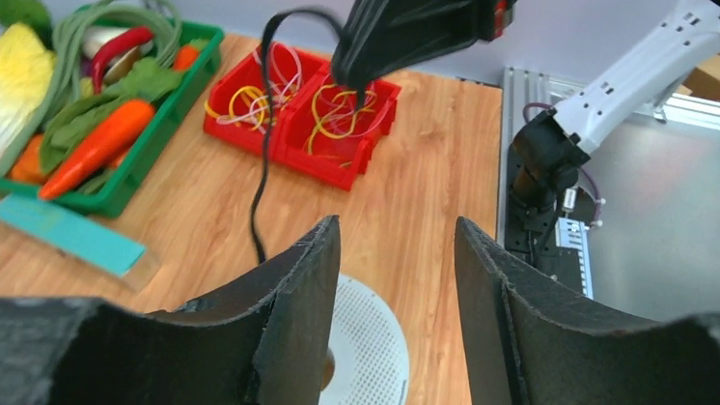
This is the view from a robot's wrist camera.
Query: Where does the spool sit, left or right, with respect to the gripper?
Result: left
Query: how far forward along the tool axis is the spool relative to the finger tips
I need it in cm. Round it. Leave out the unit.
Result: 4
